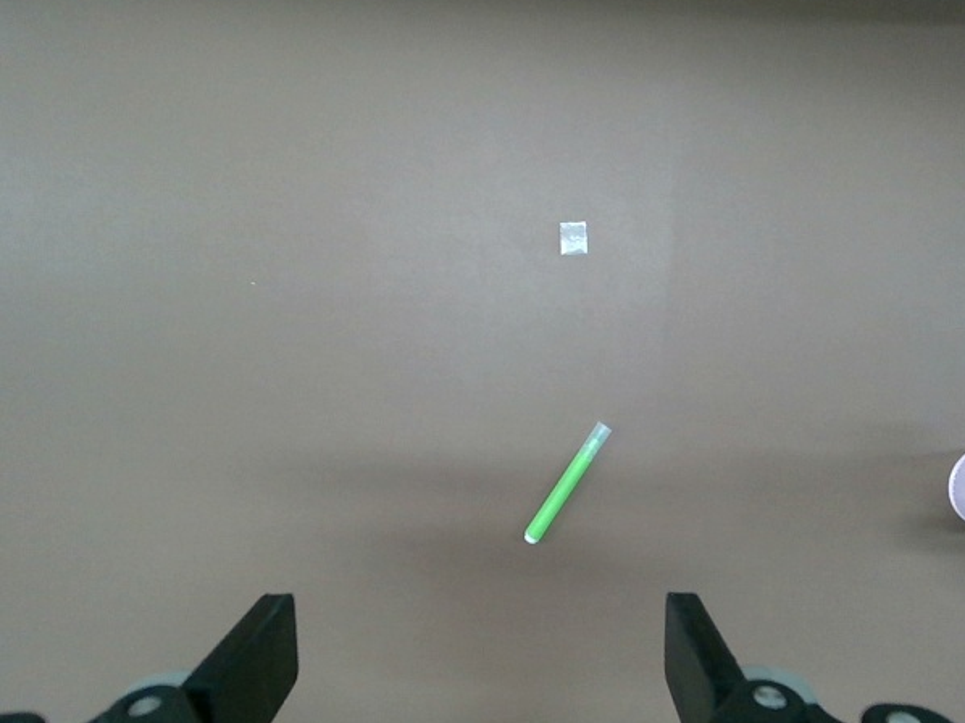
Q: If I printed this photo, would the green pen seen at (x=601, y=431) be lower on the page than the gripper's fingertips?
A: no
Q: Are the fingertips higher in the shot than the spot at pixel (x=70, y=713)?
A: yes
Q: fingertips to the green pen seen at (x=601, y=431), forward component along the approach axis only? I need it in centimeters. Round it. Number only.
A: 42
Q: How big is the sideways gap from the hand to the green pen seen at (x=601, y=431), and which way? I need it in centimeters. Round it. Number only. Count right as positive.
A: 8
